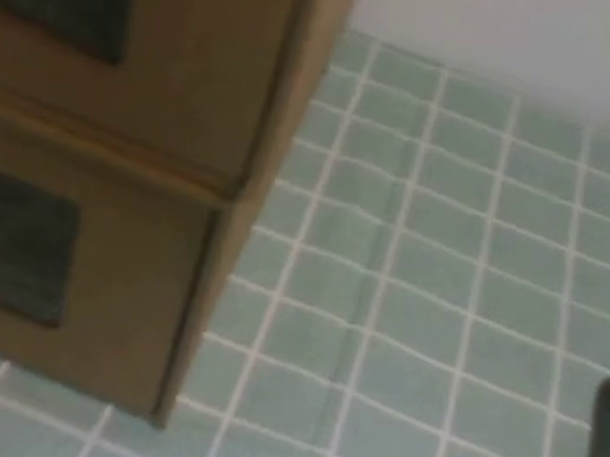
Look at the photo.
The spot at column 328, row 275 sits 21.1 inches from the camera.
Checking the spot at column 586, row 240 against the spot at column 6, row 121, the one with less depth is the spot at column 6, row 121.
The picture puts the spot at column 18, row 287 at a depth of 16.3 inches.
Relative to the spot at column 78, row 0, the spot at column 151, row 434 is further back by 5.1 inches.
